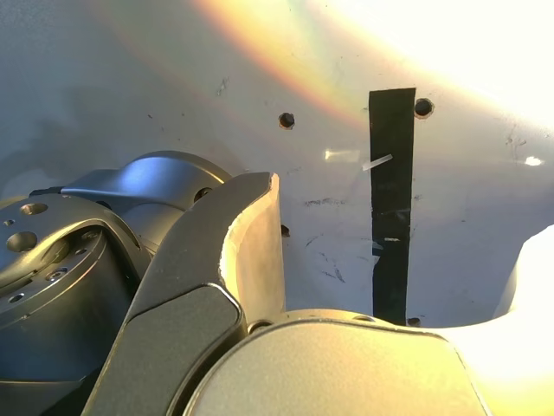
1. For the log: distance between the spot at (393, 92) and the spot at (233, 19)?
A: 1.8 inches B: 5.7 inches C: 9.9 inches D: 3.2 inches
D: 3.2 inches
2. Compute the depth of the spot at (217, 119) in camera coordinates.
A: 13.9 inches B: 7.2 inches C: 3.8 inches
B: 7.2 inches
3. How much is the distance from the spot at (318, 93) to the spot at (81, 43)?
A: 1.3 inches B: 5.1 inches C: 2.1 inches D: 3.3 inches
B: 5.1 inches
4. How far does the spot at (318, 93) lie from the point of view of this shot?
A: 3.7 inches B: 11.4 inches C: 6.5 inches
C: 6.5 inches
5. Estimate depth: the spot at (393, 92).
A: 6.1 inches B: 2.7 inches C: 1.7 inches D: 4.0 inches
A: 6.1 inches
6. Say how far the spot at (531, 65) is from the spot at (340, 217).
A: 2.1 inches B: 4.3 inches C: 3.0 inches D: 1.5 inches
B: 4.3 inches
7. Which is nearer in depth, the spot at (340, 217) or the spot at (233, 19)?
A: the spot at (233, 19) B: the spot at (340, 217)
A: the spot at (233, 19)
